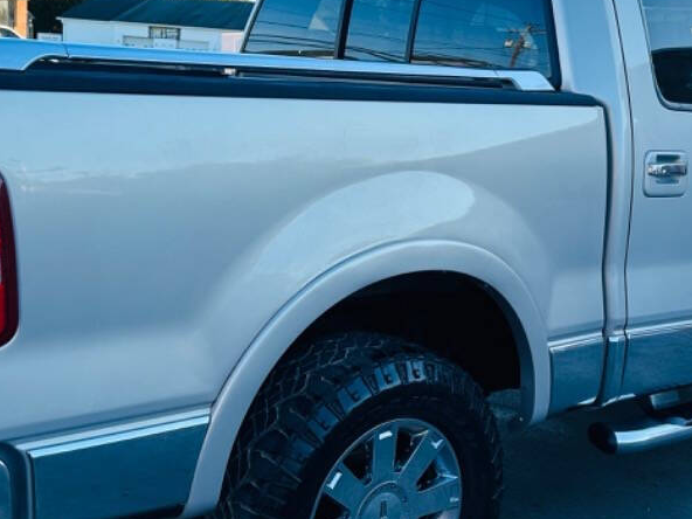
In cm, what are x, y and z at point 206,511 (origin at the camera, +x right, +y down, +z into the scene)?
(-32, 57, 248)

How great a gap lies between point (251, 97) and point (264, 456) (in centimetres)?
82

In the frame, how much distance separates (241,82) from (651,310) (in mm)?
1674

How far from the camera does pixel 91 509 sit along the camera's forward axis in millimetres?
2289

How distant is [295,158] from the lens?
95.4 inches

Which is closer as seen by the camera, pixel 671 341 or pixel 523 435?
pixel 671 341

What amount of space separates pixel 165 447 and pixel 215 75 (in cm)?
82

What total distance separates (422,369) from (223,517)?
60cm

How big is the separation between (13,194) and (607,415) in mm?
3382

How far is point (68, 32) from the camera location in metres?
53.6

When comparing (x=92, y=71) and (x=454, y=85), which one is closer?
(x=92, y=71)

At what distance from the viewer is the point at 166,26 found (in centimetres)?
4814

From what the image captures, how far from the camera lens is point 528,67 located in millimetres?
3295

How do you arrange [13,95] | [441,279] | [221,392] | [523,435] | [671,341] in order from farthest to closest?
[523,435], [671,341], [441,279], [221,392], [13,95]

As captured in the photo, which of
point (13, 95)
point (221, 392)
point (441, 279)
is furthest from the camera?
point (441, 279)

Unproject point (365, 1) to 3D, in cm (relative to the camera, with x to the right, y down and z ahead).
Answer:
(7, -96, 395)

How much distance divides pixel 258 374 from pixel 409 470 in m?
0.57

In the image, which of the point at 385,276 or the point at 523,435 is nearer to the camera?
the point at 385,276

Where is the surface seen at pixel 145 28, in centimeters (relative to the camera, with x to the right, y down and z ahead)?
(-938, -1081, 4981)

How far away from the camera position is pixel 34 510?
7.24 ft

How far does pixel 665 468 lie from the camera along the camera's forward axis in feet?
14.6

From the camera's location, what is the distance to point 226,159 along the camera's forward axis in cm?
230

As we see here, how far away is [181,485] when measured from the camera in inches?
94.5
